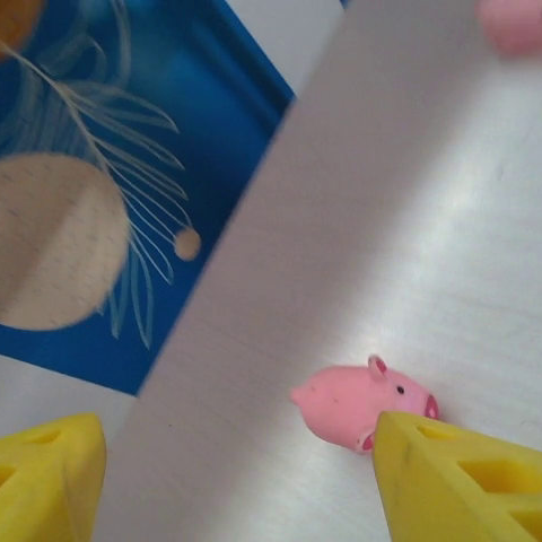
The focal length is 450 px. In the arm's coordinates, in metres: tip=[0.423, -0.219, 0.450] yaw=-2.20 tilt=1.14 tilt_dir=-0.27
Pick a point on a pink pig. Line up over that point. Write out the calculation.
Pink pig: at (363, 402)
Where the gripper would land: (403, 481)
Gap right in the picture ≈ 0.001 m
Gap up in the picture ≈ 0.023 m
Picture right, in the arm's axes = (cos(yaw), sin(yaw)) = (cos(-2.20), sin(-2.20)) = (-0.589, -0.808)
Picture up, in the arm's axes = (-sin(yaw), cos(yaw)) = (0.808, -0.589)
Move = gap right · picture right + gap up · picture up = 0.001 · (-0.589, -0.808) + 0.023 · (0.808, -0.589) = (0.018, -0.014) m
Target = tip + move = (0.423, -0.219) + (0.018, -0.014) = (0.441, -0.233) m
Distance to move = √(0.018² + (-0.014)²) = 0.023 m
Lined up already (within 0.02 m)? 0.023 ≥ 0.02, so no
